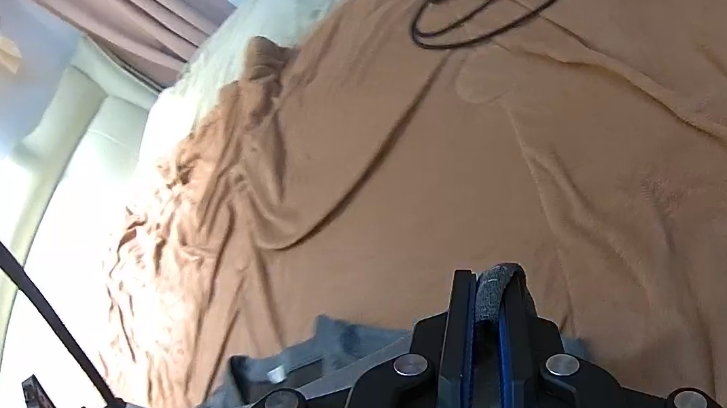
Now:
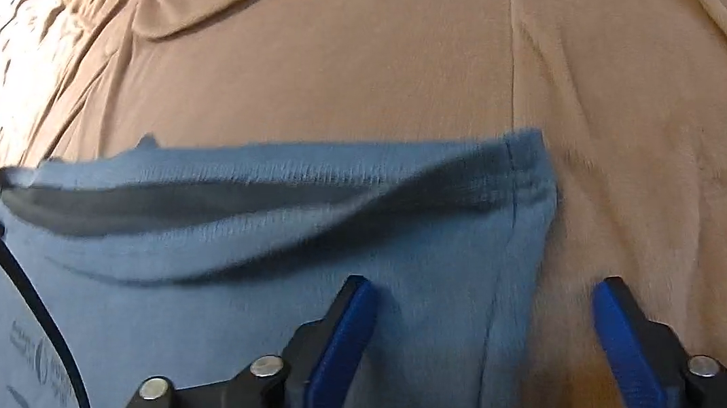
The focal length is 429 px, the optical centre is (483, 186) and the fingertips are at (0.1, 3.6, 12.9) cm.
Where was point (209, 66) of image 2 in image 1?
[341, 257]
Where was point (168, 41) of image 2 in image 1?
[295, 247]
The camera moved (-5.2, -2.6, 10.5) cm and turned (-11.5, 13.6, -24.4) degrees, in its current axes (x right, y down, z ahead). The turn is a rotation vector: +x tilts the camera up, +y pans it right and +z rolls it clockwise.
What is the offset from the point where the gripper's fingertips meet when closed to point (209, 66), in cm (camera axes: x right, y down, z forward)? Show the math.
Match in image 1: (341, 257)
Lens distortion: too large to triangulate
Estimated depth ≈ 19.3 cm
Right of the camera ≈ -15.0 cm
Down from the camera ≈ -6.6 cm
Offset = (right, down, depth) - fingertips = (-15.0, -6.6, 19.3) - (0.1, 3.6, 12.9) = (-15.1, -10.2, 6.4) cm
If I closed now, would that point be between the fingertips? no
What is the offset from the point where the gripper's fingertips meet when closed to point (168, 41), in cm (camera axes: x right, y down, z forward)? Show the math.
Match in image 1: (295, 247)
Lens distortion: too large to triangulate
Estimated depth ≈ 21.3 cm
Right of the camera ≈ -20.7 cm
Down from the camera ≈ -9.5 cm
Offset = (right, down, depth) - fingertips = (-20.7, -9.5, 21.3) - (0.1, 3.6, 12.9) = (-20.8, -13.1, 8.4) cm
If I closed now, would that point be between the fingertips? no
